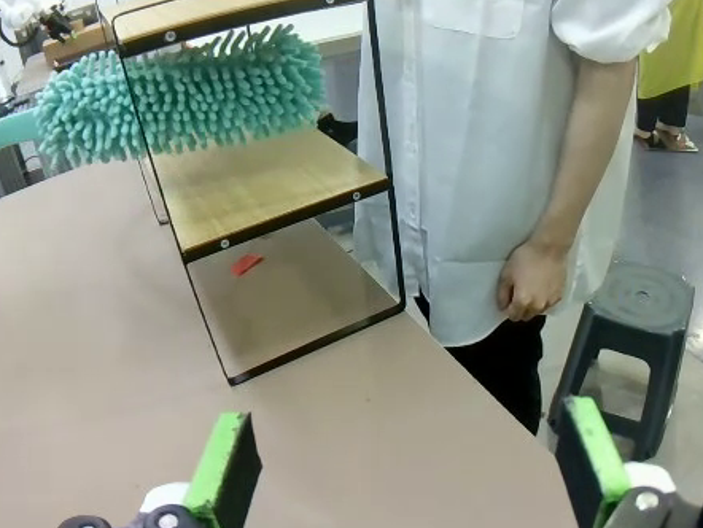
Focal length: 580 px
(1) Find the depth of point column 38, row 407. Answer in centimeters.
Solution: Depth: 55.7 centimeters.
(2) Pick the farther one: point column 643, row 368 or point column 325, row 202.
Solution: The more distant is point column 643, row 368.
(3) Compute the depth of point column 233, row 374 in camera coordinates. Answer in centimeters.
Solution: Estimated at 57.4 centimeters.
